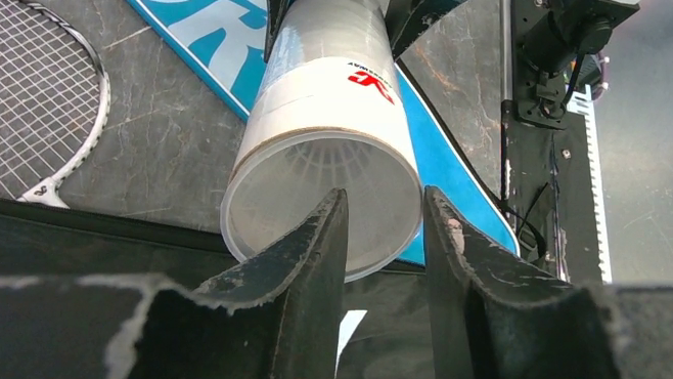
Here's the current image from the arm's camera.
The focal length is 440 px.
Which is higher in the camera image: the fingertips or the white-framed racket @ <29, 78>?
The white-framed racket @ <29, 78>.
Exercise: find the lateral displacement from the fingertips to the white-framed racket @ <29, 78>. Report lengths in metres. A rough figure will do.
Left: 0.30 m.
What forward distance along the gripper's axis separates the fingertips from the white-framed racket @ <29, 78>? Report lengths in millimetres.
196 mm.
